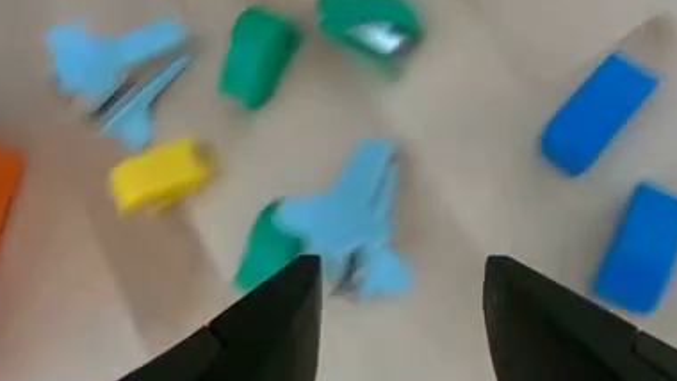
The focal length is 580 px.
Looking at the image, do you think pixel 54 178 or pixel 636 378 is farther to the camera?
pixel 54 178

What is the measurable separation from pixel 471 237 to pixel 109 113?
0.529ft

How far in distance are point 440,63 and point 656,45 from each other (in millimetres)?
72

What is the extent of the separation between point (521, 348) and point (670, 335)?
123 millimetres

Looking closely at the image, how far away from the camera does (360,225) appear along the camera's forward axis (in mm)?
175

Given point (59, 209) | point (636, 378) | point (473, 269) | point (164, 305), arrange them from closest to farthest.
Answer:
point (636, 378)
point (473, 269)
point (164, 305)
point (59, 209)

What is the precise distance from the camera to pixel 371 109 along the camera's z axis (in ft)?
0.72

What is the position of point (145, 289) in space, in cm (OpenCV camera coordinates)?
(-8.3, 4.3, 25.0)

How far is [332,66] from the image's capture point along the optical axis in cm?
22.8

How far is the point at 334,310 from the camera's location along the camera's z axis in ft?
0.72

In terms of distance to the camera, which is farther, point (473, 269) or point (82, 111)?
point (82, 111)

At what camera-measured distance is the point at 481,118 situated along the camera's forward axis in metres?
0.21

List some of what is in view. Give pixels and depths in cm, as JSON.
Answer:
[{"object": "green stapler", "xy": [357, 16], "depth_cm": 20.8}, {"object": "light-blue stapler remover", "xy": [351, 210], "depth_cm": 17.9}]

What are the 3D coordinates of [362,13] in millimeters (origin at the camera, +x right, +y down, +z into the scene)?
(9, -64, 207)

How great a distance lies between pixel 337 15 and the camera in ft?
0.69

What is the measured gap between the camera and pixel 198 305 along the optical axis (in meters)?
0.24

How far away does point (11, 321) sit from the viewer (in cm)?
27.5

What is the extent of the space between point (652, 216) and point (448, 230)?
67mm
